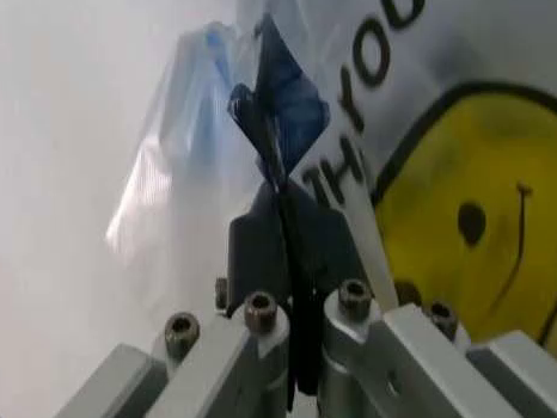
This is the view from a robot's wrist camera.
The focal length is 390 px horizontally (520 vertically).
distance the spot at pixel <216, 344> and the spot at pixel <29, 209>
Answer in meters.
0.459 meters
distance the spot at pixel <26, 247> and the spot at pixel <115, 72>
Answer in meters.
0.253 meters
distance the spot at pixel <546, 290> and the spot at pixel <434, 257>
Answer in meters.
0.062 meters
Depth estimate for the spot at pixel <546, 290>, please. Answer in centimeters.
24.1 centimeters
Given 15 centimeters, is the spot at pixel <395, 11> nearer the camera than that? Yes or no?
no
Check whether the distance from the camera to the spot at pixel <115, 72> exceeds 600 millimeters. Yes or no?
no
